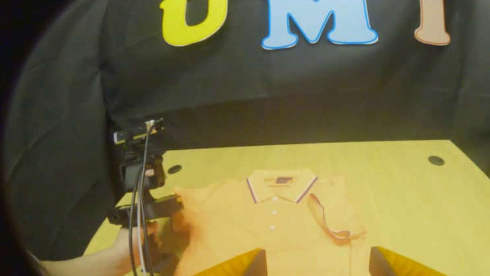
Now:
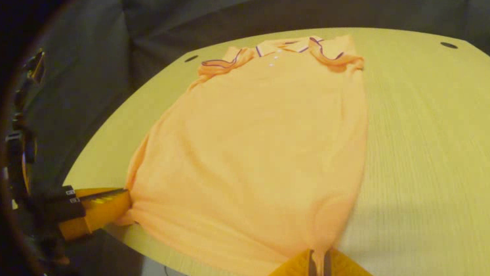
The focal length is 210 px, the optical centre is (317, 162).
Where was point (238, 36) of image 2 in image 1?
[220, 144]
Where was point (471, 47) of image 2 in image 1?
[455, 153]
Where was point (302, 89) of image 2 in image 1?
[314, 275]
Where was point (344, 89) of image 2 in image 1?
[351, 273]
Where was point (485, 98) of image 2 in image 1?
[470, 246]
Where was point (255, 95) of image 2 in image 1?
out of view
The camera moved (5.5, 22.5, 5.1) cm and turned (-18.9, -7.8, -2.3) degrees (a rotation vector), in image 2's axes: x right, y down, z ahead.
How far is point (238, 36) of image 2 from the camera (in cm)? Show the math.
In image 1: (220, 144)
Lens distortion: too large to triangulate
Estimated depth: about 62.7 cm
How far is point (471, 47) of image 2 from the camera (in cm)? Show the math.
In image 1: (455, 153)
Lens distortion: too large to triangulate
Estimated depth: about 44.1 cm
